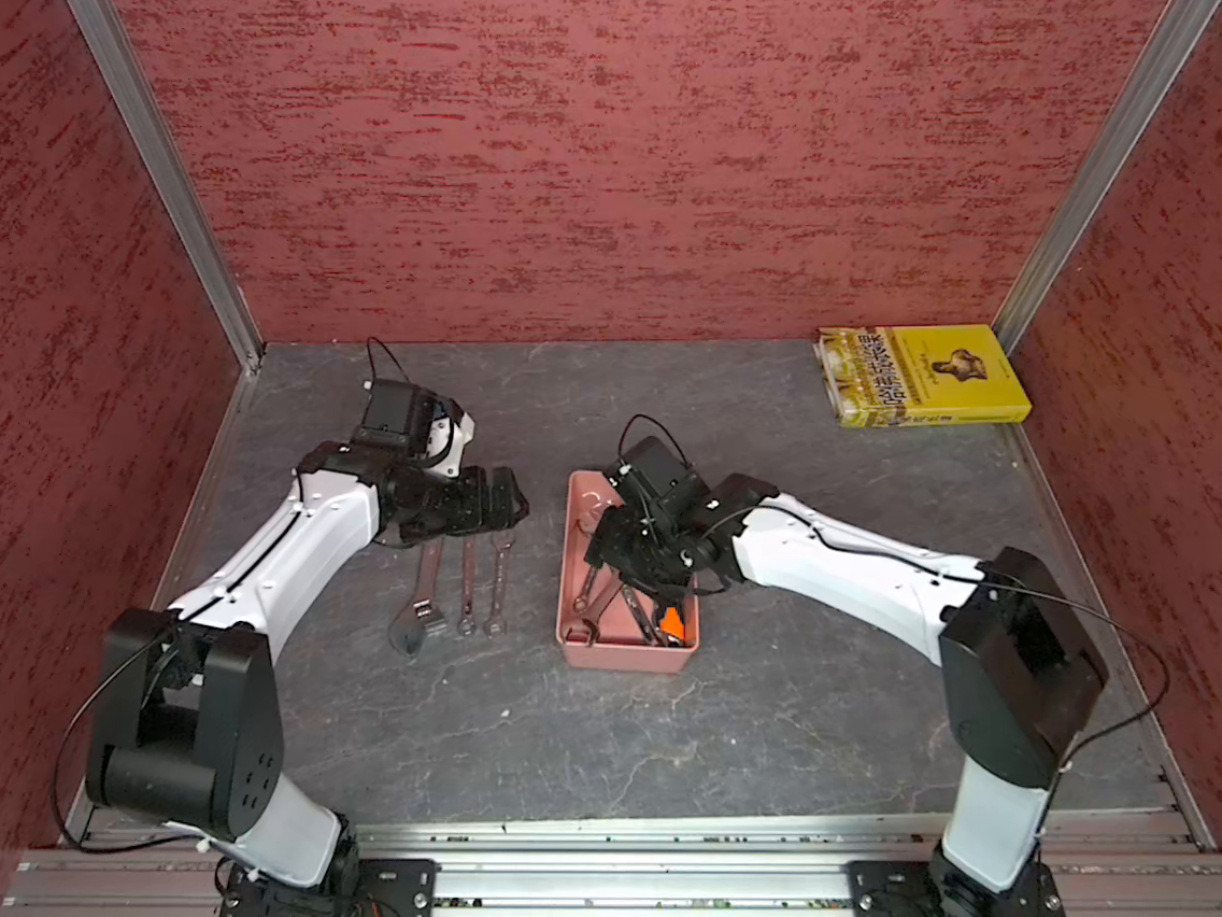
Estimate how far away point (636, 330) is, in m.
1.247
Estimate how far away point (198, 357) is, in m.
1.126
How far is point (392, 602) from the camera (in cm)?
96.1
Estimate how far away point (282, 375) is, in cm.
120.4
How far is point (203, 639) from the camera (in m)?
0.472
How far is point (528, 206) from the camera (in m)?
1.064
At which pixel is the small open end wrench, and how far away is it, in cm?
(497, 625), 94.0 cm
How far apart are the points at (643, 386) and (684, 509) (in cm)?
51.8
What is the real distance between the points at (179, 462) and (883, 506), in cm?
96.5
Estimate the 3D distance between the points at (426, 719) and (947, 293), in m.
0.957
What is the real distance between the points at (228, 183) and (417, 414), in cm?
54.8
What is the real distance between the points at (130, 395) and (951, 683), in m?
0.934
